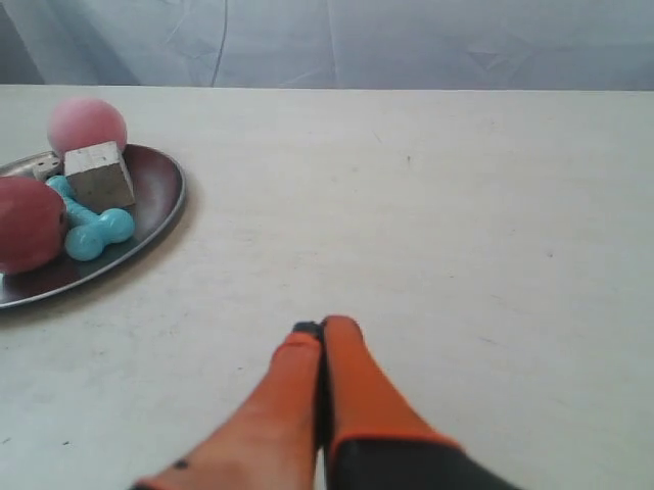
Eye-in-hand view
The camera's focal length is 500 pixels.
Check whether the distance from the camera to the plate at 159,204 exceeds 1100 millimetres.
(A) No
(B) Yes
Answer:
A
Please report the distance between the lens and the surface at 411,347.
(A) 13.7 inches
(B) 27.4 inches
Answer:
A
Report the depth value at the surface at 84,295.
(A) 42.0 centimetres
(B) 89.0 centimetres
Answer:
A
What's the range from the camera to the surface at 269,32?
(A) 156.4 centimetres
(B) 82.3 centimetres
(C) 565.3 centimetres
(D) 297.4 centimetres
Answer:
B
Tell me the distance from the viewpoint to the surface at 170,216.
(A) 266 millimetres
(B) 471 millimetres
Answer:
B
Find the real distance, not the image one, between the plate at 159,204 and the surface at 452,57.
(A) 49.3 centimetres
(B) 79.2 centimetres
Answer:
A
